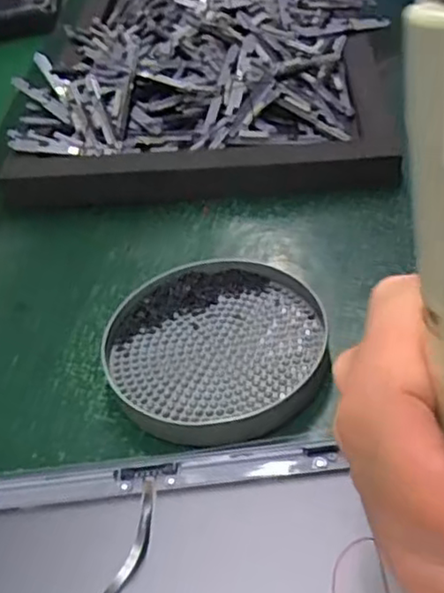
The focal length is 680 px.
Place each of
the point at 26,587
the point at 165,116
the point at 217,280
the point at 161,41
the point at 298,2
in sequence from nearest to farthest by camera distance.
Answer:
1. the point at 26,587
2. the point at 217,280
3. the point at 165,116
4. the point at 161,41
5. the point at 298,2

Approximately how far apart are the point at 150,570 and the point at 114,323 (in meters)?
0.14

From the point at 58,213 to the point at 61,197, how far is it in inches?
0.44

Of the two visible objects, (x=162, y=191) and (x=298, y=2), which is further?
(x=298, y=2)

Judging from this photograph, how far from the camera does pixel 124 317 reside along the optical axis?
0.37 meters

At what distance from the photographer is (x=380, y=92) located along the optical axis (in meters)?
0.54

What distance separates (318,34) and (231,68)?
107 mm

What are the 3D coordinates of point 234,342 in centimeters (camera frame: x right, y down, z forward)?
(0.7, 2.4, 35.5)

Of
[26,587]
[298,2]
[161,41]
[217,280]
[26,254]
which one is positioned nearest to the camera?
[26,587]

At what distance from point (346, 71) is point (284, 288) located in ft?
0.83

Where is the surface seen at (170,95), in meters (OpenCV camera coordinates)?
(-0.037, -0.147, 0.497)

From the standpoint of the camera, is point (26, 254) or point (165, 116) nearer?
point (26, 254)

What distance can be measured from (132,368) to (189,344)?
0.03 m

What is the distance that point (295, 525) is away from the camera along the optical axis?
0.26 m

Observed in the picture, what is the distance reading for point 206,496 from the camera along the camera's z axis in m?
0.27

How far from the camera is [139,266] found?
0.42 meters

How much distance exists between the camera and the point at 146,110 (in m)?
0.50

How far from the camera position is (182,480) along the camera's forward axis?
10.93 inches

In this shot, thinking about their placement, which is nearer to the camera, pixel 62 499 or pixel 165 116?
pixel 62 499

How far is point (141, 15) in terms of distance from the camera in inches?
24.94

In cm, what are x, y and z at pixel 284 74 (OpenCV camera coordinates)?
(4.7, -16.8, 51.1)

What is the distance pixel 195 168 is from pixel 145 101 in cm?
8.8

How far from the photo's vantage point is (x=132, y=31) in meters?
0.60
